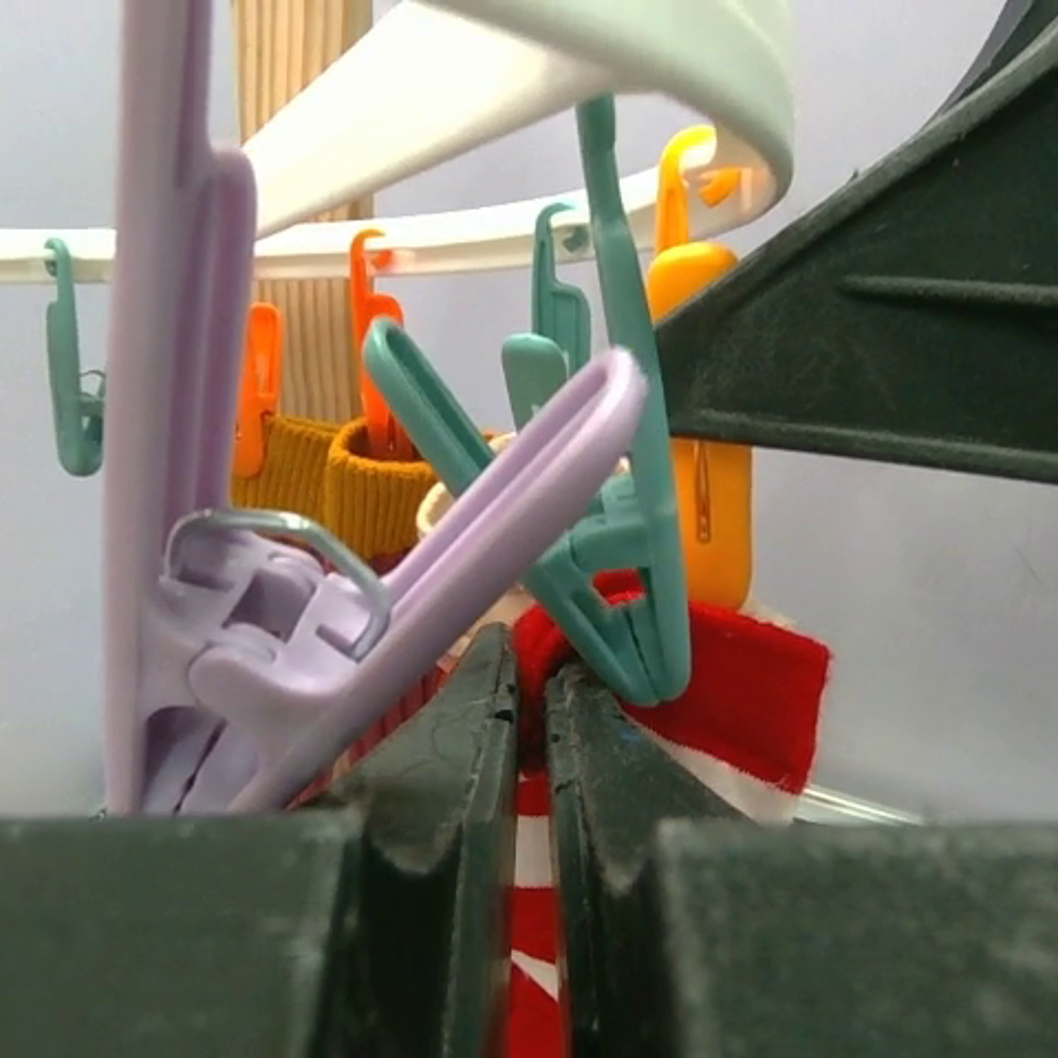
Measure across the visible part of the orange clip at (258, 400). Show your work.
Actual size ≈ 5.7 cm
Opposite edges: (251, 475), (268, 302)
Size in the image = √((268 - 251)² + (475 - 302)²) = 174 px
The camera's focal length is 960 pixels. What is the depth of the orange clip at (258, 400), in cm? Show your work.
Depth = focal length × actual size / size in the image = 960 × 5.7 / 174 = 31.4 cm
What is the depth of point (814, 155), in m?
0.547
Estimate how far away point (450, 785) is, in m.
0.086
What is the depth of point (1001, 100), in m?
0.122
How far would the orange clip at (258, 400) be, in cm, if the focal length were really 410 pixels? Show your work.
Depth = focal length × actual size / size in the image = 410 × 5.7 / 174 = 13.4 cm
